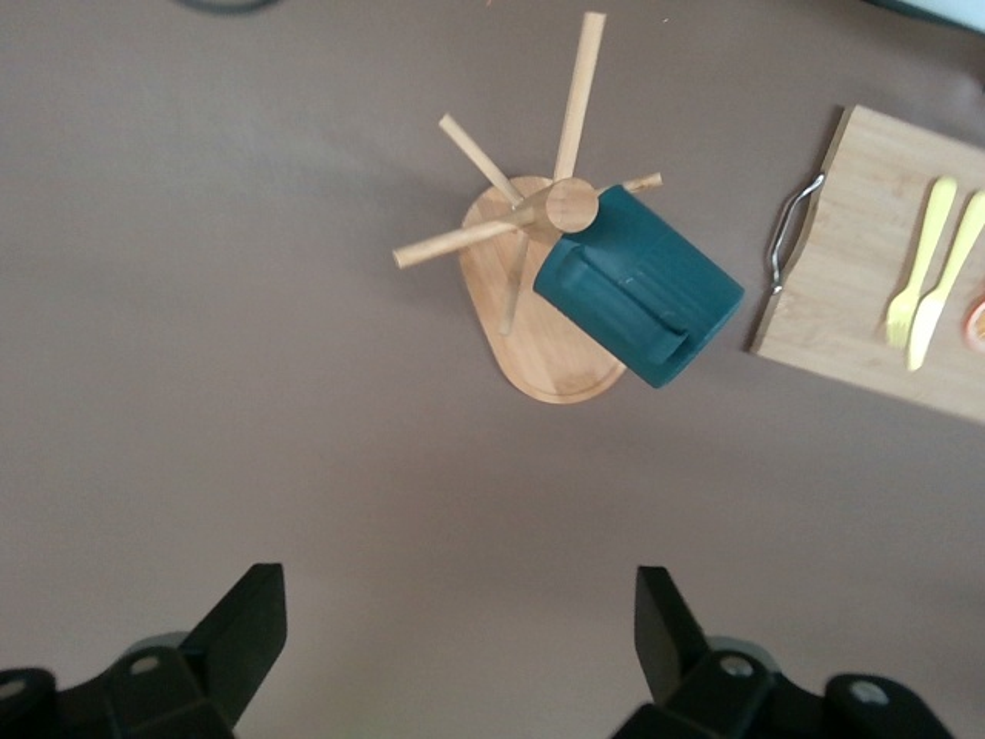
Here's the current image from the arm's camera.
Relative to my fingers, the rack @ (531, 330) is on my right.
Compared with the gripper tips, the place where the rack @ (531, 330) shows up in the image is higher.
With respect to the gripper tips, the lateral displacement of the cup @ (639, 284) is 3.3 in right.
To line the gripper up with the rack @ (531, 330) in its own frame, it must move 2.8 in up.
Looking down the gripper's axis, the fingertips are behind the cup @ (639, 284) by 6.3 in.
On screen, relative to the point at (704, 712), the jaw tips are higher.
